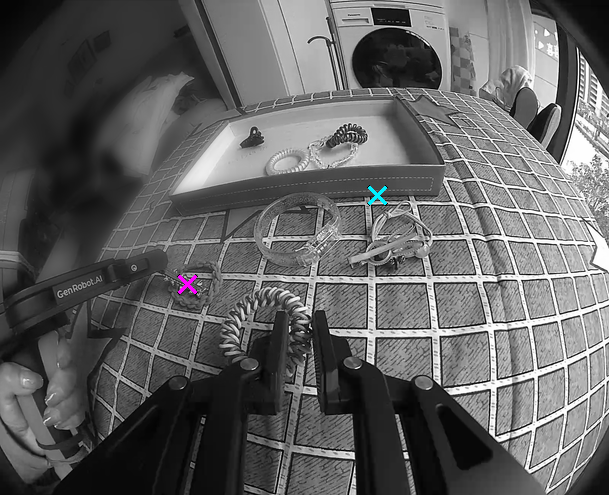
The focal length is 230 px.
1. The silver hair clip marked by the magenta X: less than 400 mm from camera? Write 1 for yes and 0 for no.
1
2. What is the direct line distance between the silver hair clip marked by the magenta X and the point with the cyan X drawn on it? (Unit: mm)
189 mm.
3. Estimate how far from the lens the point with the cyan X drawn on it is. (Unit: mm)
205 mm.
